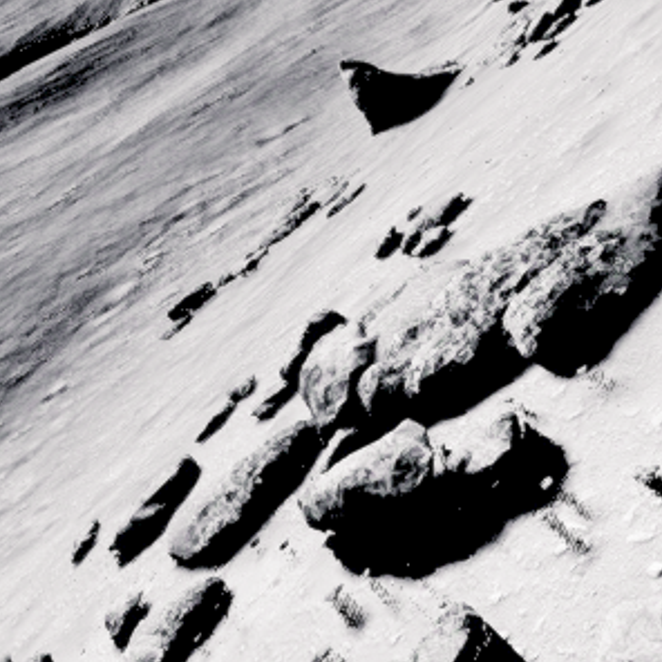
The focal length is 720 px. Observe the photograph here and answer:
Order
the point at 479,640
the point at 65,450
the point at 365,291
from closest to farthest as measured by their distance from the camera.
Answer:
the point at 479,640 < the point at 365,291 < the point at 65,450

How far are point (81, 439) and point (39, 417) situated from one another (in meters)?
3.94

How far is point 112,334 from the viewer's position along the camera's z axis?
2004 cm

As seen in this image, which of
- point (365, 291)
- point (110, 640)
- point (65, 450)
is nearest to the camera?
point (110, 640)

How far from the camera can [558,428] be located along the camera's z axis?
14.4 feet

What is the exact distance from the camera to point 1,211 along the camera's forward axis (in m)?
36.0

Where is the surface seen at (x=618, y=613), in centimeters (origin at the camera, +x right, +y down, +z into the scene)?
(107, 104, 282)

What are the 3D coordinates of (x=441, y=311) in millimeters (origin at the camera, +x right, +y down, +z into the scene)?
(918, -187, 6007)

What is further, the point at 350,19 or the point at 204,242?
the point at 350,19

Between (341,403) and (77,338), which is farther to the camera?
(77,338)

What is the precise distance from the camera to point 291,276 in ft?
46.4

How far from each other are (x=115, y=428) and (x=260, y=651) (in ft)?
33.1

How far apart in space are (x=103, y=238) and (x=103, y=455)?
14.9m

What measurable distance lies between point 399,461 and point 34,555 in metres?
9.48

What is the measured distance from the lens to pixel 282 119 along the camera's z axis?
1085 inches

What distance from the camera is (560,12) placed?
48.6 feet

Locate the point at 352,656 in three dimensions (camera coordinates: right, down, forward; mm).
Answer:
(114, 1804, 4244)

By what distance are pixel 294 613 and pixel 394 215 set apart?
8.19 metres

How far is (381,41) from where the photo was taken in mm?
29548

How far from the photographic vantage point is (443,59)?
74.7 ft

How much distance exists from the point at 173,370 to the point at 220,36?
46.2 metres

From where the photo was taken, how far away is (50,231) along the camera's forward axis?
98.0ft
